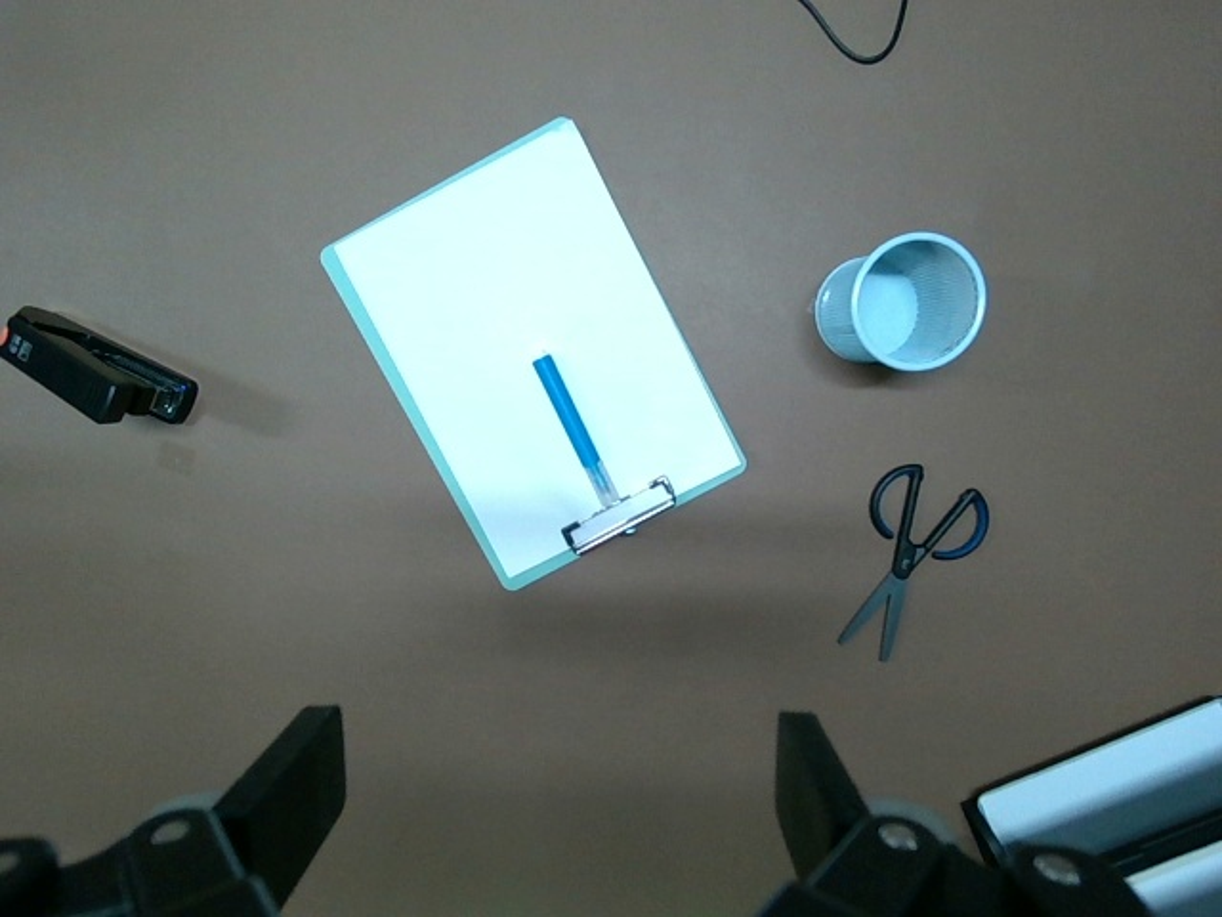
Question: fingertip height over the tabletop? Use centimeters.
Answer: ~43.4 cm

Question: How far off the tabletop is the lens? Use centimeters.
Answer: ~58.9 cm

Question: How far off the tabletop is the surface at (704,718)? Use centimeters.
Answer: ~0.0 cm

